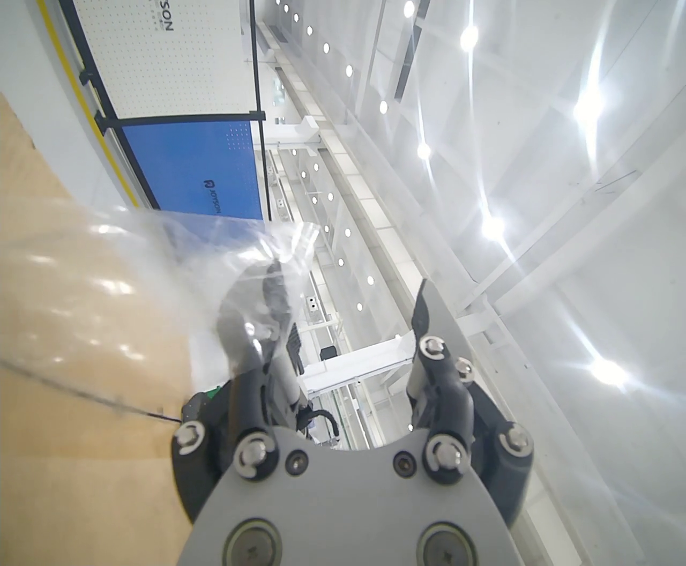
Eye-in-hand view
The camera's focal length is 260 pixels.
(1) Compute the depth difference, the spot at pixel (313,2) minus the spot at pixel (542,433). Measure in feet.
Solution: 12.0 ft
(2) What's the camera-distance offset of the spot at pixel (427,110) beyond the spot at pixel (503,136)? Measure in feet.
Solution: 4.2 ft
(3) The spot at pixel (582,499) is how far from the camera? Measure in feet.
Solution: 13.0 ft
(4) The spot at pixel (427,110) from the spot at pixel (582,499), distance? Measure in feet.
Solution: 27.8 ft
(5) At what distance from the camera does the spot at pixel (297,174) appear? Measure in feet.
Solution: 31.7 ft
(6) How far off is the spot at pixel (126,19) from whoever took this picture? Measure in feet.
Solution: 4.4 ft
